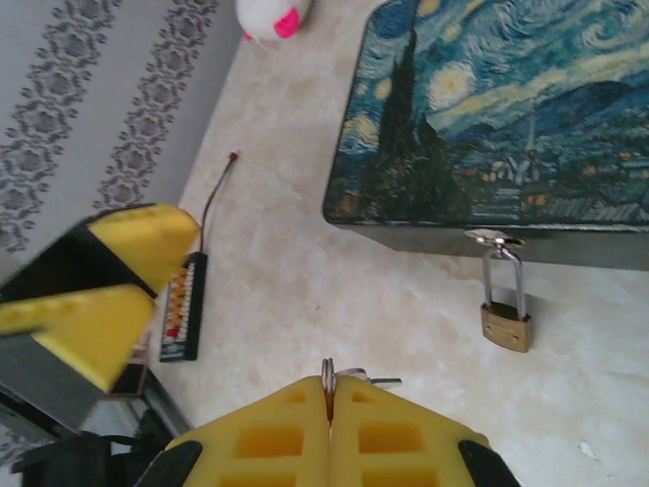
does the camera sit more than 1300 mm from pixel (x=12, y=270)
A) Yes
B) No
B
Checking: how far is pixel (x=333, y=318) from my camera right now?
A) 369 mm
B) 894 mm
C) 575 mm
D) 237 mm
A
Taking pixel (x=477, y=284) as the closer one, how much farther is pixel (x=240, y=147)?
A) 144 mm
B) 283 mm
B
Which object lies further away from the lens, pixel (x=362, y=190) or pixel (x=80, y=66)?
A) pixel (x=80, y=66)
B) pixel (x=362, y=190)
A
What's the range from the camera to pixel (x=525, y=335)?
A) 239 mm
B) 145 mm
A
